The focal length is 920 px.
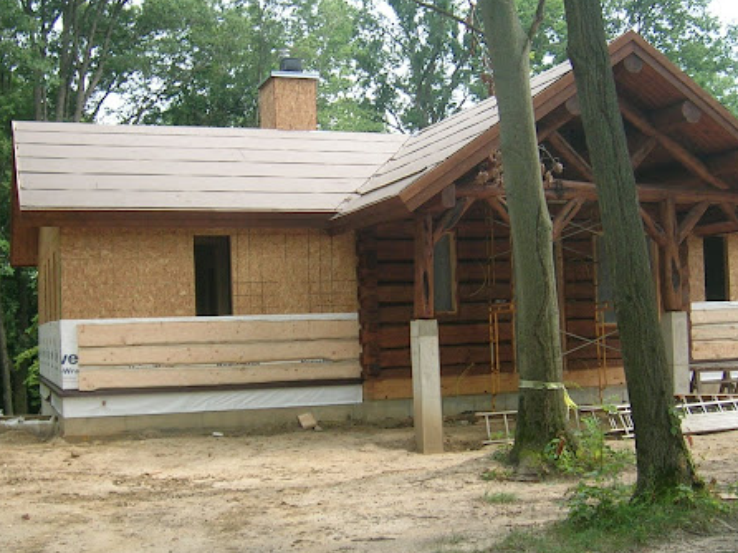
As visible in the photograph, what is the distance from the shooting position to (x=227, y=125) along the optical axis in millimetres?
32906

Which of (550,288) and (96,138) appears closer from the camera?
(550,288)

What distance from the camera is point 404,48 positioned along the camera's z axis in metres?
41.2

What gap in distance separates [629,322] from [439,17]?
35184 millimetres

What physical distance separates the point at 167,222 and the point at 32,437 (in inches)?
155

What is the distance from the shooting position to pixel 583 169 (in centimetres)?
1282

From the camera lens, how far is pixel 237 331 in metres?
13.8

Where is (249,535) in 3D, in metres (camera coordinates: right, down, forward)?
(-0.94, 2.03, 7.18)

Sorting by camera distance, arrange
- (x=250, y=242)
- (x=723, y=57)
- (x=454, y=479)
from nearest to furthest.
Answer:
(x=454, y=479), (x=250, y=242), (x=723, y=57)

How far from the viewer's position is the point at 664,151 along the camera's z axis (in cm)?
1386

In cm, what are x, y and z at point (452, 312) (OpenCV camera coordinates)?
(134, 57, 1484)

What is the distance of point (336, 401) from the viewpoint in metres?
14.3

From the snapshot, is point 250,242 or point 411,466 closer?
point 411,466

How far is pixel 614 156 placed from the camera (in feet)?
21.8

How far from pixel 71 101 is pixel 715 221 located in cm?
2269

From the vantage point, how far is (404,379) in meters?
14.5

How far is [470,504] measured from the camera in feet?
25.6

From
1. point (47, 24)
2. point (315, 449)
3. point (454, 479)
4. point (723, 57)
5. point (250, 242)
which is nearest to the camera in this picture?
point (454, 479)

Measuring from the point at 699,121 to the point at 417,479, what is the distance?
22.1 feet

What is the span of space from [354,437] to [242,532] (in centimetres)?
554

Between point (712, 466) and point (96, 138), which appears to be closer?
point (712, 466)

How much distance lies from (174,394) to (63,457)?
211 cm

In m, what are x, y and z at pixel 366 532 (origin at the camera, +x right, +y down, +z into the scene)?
(-0.02, 1.96, 7.03)
